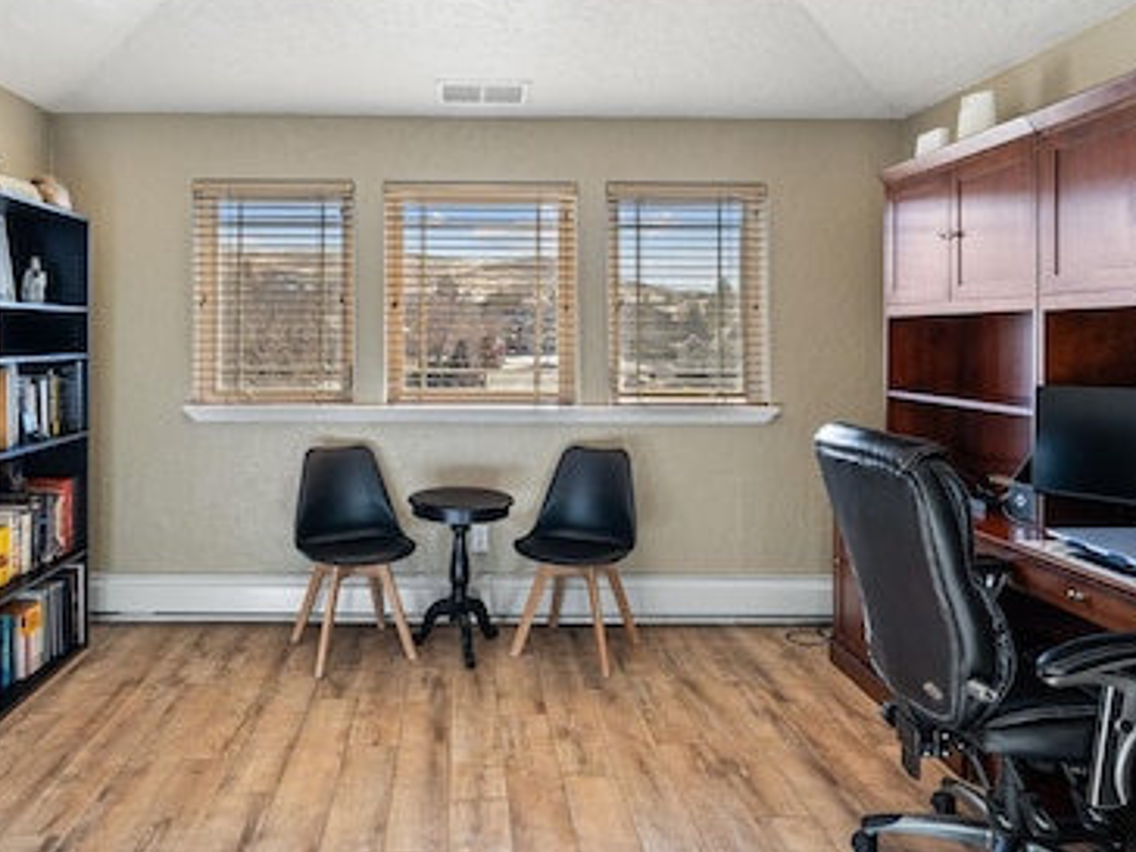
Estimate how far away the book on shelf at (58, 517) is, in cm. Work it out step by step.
Endpoints: (48, 476), (68, 553)
Physical span ≈ 33.9 cm
Apparent span = √((68 - 48)² + (553 - 476)²) = 80 px
Focal length ≈ 860 px
Depth = focal length · physical span / apparent span = 860 · 33.9 / 80 = 364.4 cm
